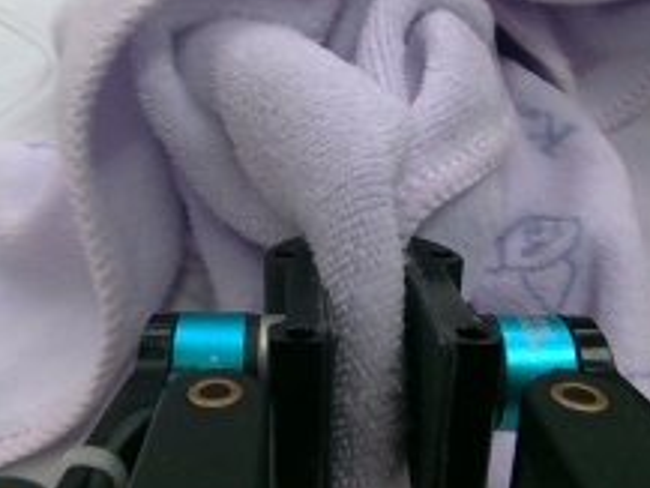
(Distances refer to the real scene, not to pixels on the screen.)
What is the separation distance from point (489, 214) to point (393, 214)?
0.029 meters

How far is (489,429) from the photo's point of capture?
0.251 ft

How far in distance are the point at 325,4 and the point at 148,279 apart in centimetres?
6.3

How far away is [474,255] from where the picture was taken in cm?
11.4

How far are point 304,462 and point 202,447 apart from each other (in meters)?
0.021

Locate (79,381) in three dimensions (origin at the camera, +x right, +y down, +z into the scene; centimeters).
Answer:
(-4.5, 2.5, 11.6)

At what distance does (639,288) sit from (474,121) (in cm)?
4.0

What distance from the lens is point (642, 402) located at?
0.248ft

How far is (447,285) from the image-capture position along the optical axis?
0.087 metres

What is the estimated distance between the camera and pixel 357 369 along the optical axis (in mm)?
87

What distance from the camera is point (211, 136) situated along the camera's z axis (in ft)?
0.367

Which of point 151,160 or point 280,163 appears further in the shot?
point 151,160

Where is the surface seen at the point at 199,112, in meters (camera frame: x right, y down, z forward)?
(-0.022, -0.023, 0.112)

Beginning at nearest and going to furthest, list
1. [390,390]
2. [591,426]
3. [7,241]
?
1. [591,426]
2. [390,390]
3. [7,241]

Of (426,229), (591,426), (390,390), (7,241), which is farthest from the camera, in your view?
(7,241)

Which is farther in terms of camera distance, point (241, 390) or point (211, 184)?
point (211, 184)

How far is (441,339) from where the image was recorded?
0.076m

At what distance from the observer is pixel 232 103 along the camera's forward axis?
0.104 m

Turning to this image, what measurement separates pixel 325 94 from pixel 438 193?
0.024 meters

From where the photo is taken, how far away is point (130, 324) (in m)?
0.114

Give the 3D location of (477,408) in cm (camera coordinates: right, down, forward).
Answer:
(1.8, 1.9, 7.6)

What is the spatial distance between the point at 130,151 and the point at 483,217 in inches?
2.49

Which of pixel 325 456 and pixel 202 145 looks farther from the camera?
pixel 202 145
